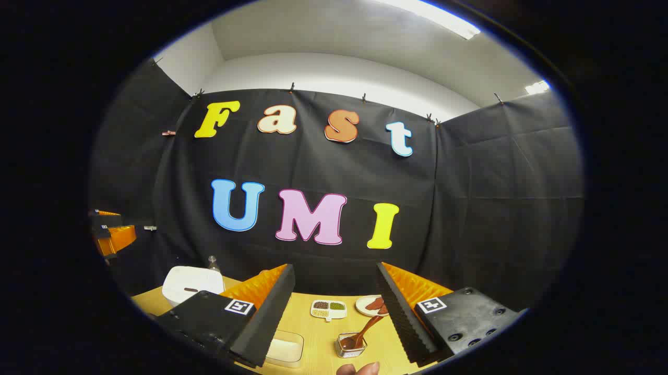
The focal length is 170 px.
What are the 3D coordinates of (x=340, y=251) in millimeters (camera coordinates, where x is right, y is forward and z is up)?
(32, 876, -385)

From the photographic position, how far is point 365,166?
3.151 ft

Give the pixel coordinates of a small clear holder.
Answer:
[350,344]

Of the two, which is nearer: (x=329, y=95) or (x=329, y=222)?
(x=329, y=222)

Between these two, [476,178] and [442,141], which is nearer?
[476,178]

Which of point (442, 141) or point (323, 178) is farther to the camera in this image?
point (442, 141)

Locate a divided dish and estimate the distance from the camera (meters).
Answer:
[328, 308], 0.583 meters

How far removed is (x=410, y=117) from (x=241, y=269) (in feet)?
5.518

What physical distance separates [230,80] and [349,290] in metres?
1.981

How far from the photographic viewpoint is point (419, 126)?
110.3 cm

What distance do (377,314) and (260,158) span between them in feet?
3.540

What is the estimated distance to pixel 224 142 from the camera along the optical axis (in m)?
0.790

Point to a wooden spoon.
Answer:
(368,327)

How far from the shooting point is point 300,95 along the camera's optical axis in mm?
951

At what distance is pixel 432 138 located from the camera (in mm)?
1107

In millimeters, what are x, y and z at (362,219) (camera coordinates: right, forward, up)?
(158, 917, -179)

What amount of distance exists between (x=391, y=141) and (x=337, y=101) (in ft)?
1.604

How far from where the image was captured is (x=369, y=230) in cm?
91.5

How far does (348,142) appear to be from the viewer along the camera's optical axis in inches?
38.10

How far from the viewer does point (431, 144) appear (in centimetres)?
109.3
